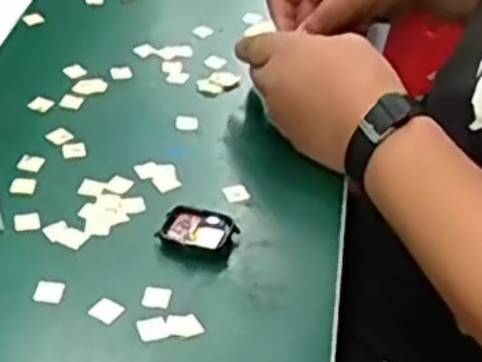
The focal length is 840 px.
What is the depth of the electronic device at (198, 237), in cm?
53.9
